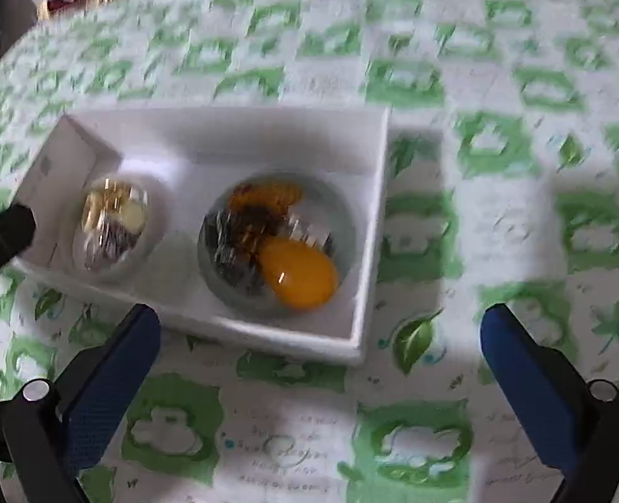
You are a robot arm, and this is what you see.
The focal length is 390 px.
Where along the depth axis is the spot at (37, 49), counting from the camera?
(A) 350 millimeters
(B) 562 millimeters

A

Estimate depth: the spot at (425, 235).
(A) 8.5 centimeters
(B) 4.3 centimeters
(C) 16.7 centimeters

C

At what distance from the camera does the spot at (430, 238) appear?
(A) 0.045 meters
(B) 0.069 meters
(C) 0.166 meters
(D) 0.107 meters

C

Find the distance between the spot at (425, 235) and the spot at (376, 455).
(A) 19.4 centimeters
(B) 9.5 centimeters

B

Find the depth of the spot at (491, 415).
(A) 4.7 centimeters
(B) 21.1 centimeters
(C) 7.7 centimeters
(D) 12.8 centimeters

D

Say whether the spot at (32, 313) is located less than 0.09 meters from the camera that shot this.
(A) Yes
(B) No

B

